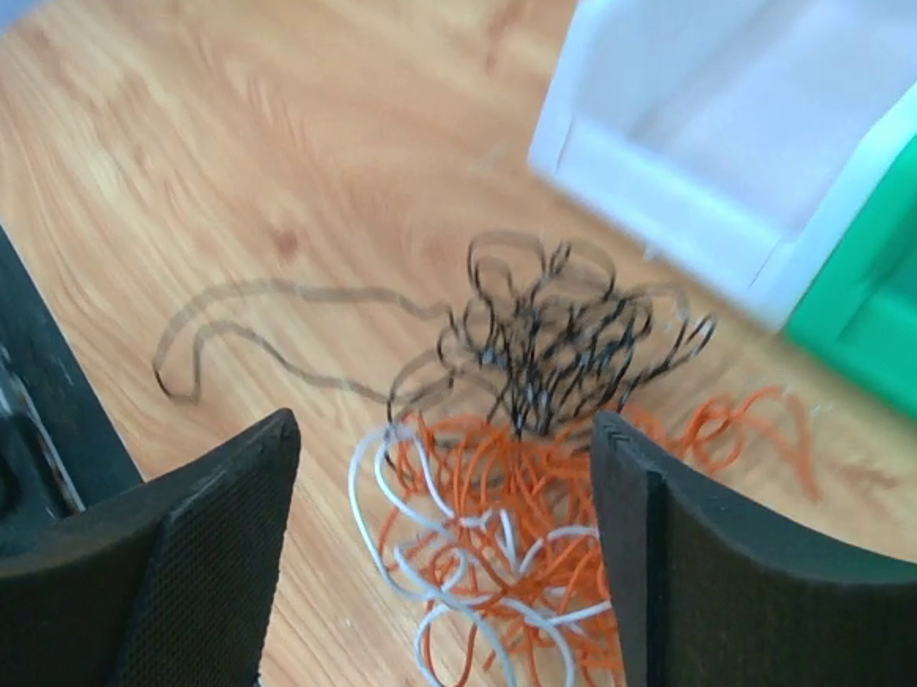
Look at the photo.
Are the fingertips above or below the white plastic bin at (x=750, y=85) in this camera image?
below
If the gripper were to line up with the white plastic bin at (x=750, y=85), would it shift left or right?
right
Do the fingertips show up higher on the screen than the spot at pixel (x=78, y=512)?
yes
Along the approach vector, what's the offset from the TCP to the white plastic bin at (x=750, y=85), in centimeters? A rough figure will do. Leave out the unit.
20
